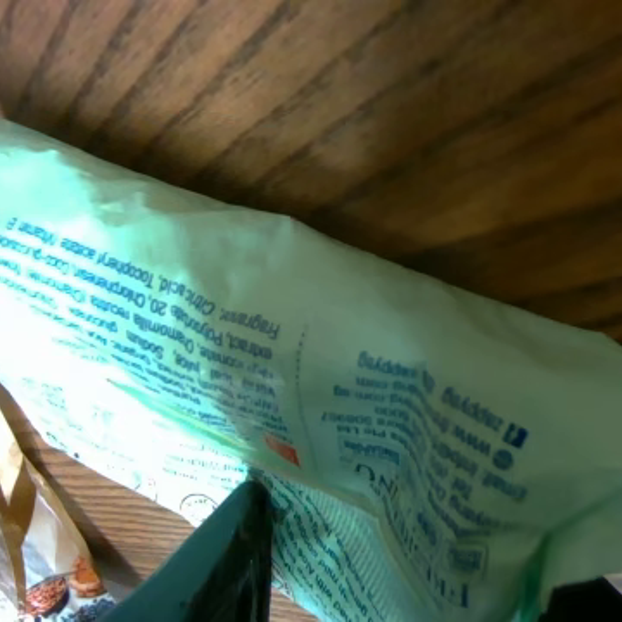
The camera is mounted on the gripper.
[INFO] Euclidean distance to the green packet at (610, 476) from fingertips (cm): 4
